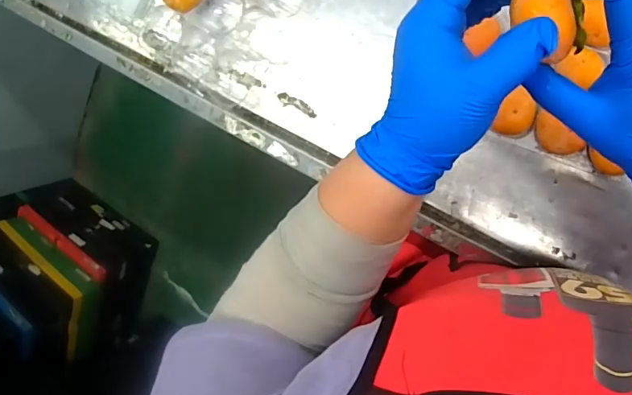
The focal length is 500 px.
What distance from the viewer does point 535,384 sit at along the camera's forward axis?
194 mm

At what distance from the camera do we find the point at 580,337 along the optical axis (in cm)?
21.3

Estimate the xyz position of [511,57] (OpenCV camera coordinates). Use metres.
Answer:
(0.096, -0.071, 0.228)

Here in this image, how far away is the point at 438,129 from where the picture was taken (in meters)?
0.26

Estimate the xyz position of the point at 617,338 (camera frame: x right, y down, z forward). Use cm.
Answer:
(15.0, 7.3, 20.9)

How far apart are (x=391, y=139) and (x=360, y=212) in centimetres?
5.0

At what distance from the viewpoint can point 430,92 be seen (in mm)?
255

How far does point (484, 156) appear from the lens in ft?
1.51

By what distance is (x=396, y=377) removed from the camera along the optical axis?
0.21m

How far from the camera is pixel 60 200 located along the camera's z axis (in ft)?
4.64

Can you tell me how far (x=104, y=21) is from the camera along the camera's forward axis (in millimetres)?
552

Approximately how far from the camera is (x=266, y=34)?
497 millimetres

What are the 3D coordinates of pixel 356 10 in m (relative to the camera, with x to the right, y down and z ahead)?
(0.037, -0.185, 0.467)
